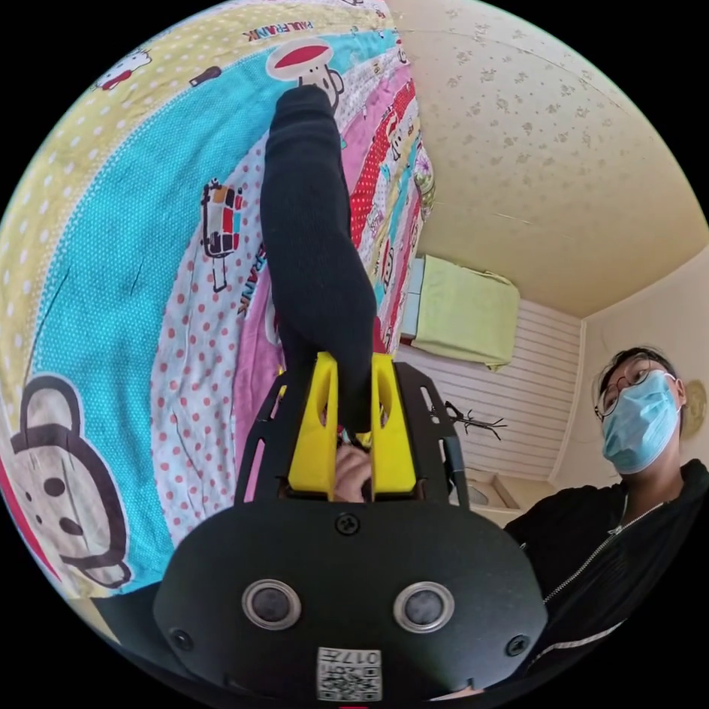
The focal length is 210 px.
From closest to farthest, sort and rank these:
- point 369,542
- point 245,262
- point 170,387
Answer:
point 369,542 < point 170,387 < point 245,262

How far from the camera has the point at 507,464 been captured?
7.293 feet

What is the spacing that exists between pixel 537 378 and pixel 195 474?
124.20 inches

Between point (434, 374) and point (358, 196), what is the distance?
2.401m

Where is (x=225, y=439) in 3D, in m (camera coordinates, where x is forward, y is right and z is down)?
(0.216, -0.156, 0.102)

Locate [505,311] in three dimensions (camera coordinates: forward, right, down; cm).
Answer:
(191.2, 161.8, -47.5)

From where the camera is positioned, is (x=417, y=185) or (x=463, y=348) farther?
(x=463, y=348)

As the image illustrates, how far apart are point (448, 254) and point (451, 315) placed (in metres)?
0.647

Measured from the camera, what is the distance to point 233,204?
6.33 inches

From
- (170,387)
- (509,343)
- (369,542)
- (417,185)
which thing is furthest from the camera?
(509,343)

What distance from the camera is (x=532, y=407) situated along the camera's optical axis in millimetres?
2107

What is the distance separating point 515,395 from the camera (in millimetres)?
2180

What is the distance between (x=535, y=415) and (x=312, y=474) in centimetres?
322.7

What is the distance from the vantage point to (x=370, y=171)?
1.420 ft

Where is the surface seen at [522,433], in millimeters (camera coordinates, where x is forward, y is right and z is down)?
(2153, 2230, 1035)

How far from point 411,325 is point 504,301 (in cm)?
108.4

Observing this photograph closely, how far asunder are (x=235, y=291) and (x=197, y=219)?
8.5cm

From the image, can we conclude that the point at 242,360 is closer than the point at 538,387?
Yes

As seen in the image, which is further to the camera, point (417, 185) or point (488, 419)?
point (488, 419)

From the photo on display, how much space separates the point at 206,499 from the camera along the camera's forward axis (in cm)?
17.5

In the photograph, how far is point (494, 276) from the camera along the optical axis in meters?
1.915

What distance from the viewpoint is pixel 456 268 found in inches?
78.18

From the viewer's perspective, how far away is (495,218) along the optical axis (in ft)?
4.019
